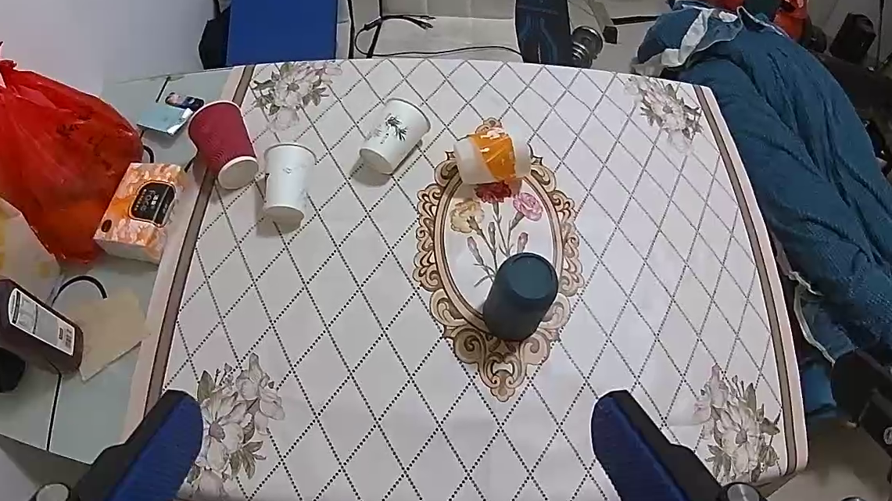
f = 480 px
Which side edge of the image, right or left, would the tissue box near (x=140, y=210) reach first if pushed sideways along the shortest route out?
left
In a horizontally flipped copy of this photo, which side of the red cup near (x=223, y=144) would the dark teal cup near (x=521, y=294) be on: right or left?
left
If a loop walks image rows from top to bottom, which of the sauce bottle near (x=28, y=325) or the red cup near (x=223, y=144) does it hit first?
the red cup
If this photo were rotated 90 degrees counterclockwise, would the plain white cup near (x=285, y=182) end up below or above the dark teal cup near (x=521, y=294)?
below
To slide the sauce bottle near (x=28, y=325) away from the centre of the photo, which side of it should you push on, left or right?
right
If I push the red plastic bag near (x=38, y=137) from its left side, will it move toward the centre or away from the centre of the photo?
toward the centre
